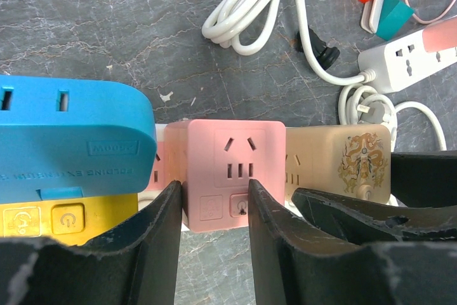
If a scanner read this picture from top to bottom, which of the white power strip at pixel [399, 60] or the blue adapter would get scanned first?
The white power strip.

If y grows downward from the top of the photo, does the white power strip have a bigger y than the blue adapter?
No.

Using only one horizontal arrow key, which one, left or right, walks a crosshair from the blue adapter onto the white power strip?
Right.

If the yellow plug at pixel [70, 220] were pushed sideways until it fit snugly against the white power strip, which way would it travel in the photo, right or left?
Right.

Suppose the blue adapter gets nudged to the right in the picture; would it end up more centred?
Yes.

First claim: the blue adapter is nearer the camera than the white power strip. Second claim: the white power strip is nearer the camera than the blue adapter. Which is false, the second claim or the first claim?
The second claim.

